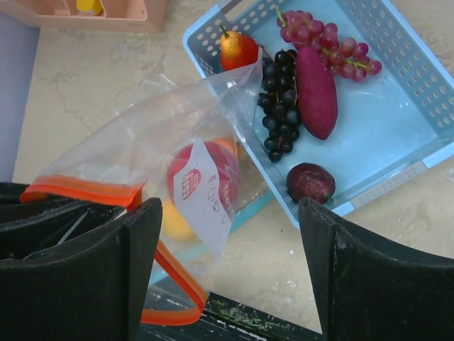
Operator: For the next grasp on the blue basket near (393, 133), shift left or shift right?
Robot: Right.
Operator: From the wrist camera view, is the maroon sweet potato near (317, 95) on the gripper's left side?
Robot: No.
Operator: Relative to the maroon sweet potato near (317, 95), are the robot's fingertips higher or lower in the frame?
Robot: Lower.
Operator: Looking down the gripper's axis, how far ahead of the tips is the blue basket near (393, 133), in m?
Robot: 0.181 m.
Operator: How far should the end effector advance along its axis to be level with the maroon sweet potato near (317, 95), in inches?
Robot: 8.0 in.
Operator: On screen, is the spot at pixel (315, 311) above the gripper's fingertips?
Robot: No.
